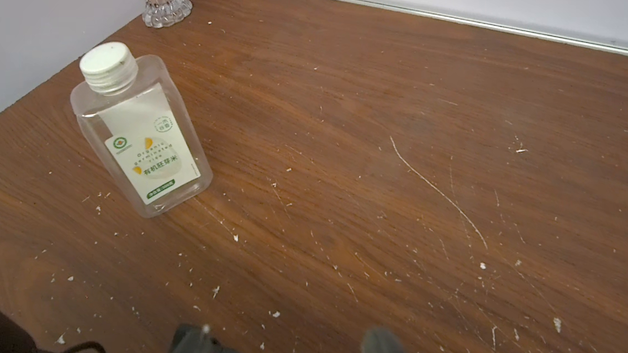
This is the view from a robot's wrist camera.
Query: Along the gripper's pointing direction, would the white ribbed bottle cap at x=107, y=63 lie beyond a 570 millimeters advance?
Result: No
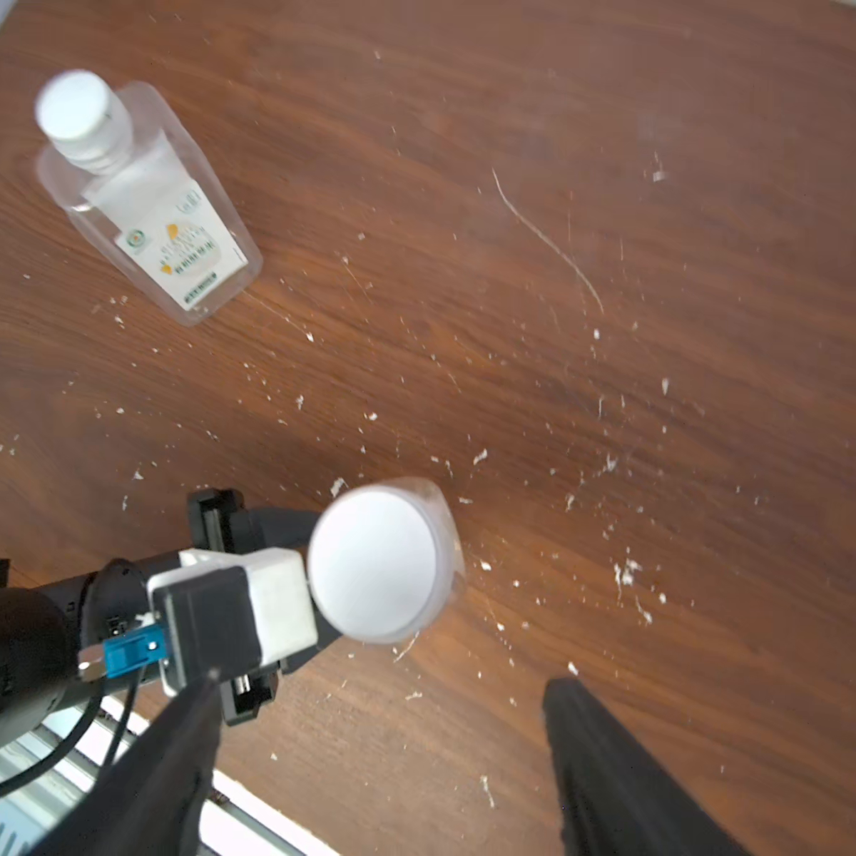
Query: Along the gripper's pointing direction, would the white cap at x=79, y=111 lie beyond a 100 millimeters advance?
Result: Yes
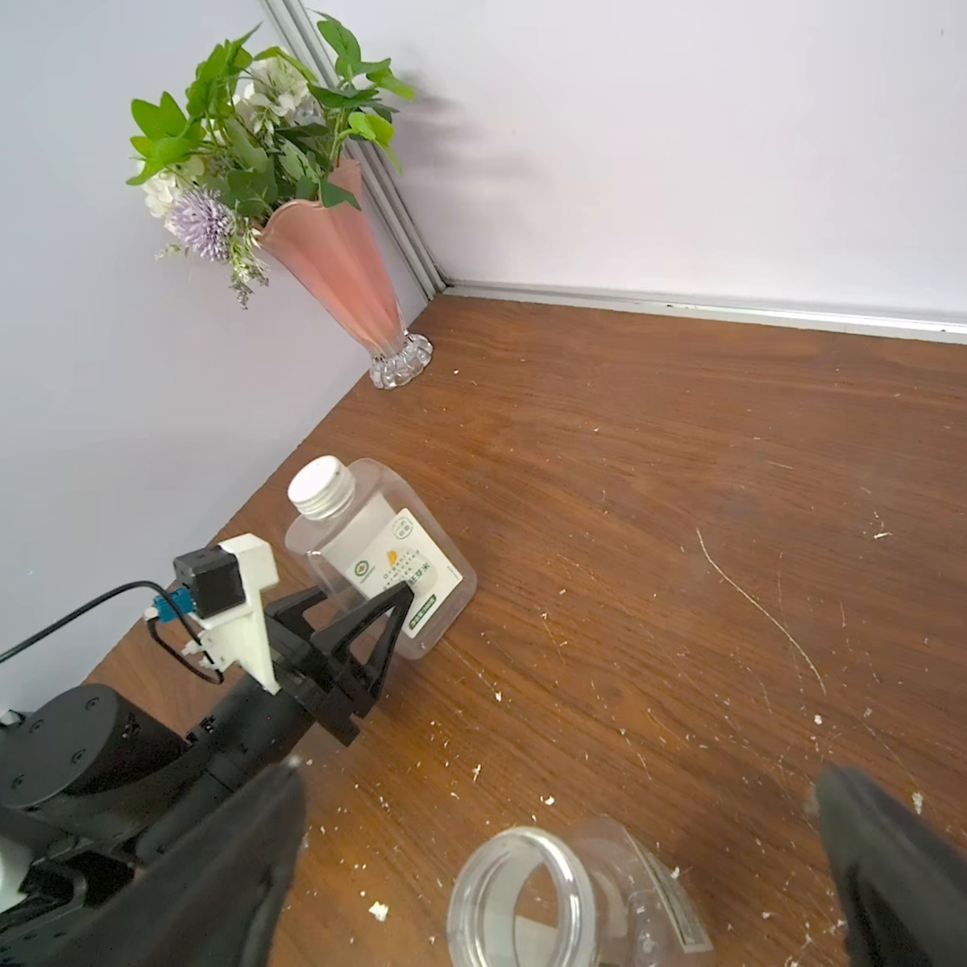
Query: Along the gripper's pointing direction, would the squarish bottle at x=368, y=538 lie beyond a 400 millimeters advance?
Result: No
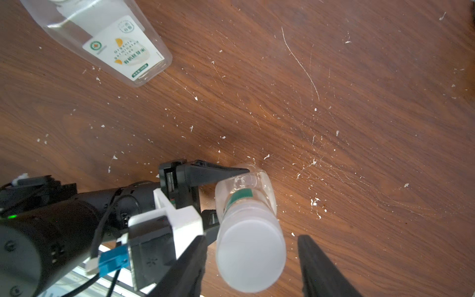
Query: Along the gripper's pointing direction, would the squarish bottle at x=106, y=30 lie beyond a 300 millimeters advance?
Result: No
